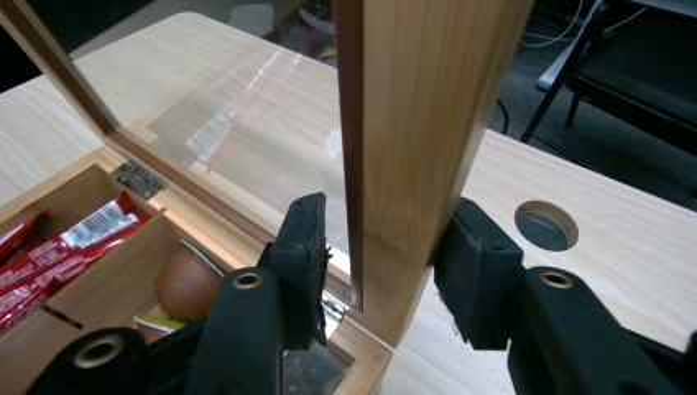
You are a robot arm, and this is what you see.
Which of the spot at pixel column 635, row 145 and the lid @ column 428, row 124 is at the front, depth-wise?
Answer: The lid @ column 428, row 124.
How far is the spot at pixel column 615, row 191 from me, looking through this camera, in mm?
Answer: Approx. 313 mm.
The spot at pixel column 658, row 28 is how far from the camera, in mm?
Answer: Approx. 900 mm.
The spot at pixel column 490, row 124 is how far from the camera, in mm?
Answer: Approx. 1312 mm.
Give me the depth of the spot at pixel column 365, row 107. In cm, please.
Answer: Approx. 6.1 cm.
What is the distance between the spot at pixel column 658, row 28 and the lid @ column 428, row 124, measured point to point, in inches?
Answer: Approx. 47.9 in.
